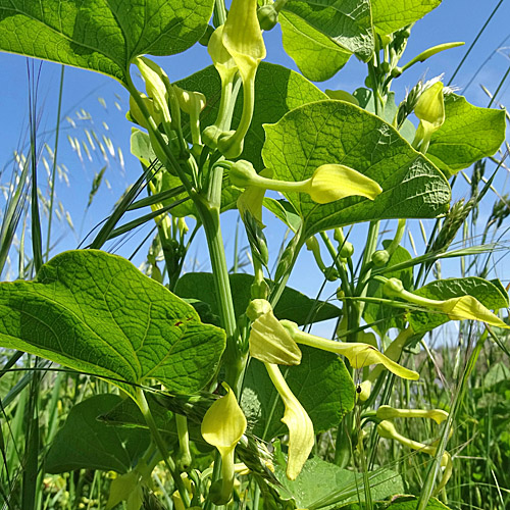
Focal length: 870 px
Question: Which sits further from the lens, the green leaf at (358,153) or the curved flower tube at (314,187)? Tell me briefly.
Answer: The green leaf, by depth.

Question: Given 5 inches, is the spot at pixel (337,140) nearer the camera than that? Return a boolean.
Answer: false

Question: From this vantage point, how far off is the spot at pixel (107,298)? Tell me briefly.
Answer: Looks like 10.1 inches.

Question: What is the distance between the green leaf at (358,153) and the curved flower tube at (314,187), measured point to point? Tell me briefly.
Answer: Best guess: 2.0 inches.

